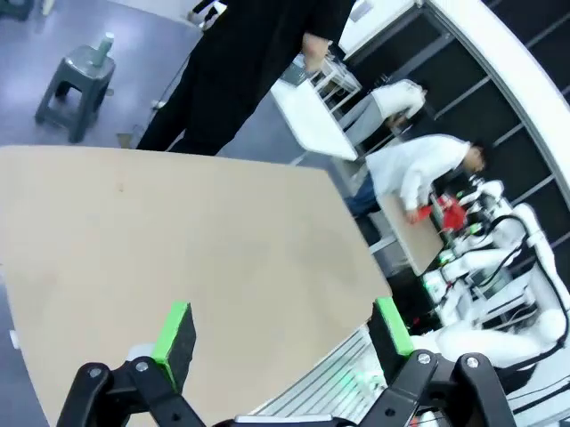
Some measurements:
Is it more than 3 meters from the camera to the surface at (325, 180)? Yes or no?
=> No
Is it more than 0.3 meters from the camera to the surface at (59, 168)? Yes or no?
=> Yes
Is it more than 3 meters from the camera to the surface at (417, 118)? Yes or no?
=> Yes
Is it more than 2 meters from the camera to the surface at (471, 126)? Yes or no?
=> Yes
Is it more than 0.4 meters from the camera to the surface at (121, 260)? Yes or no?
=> Yes
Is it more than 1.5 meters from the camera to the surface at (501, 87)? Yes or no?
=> Yes
